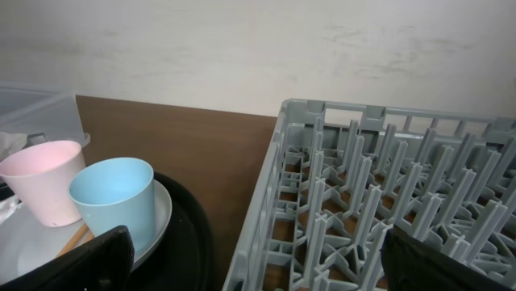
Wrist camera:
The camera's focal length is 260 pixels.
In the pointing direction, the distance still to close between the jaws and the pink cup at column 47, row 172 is 15.7 cm.
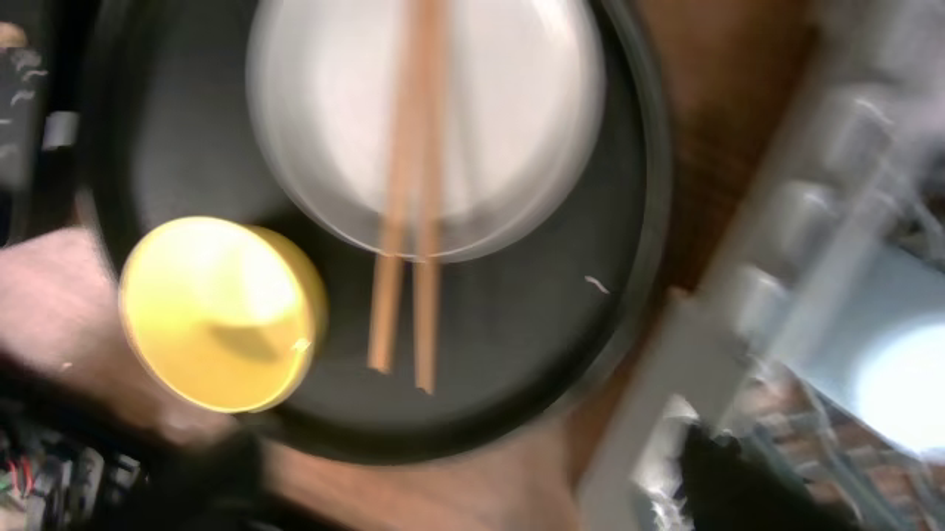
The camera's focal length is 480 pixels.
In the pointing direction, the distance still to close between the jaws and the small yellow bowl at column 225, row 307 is 21.7 cm.
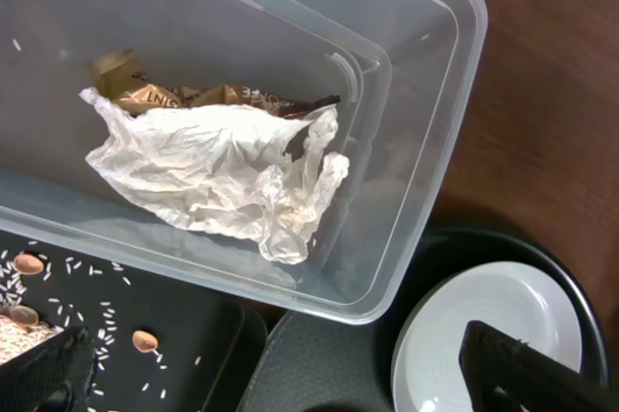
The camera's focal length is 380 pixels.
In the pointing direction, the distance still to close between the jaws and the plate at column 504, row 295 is 19.8 cm.
